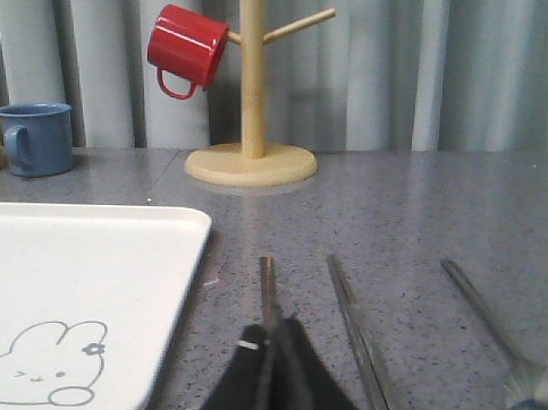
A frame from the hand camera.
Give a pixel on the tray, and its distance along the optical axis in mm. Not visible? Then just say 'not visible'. (42,282), 365 millimetres
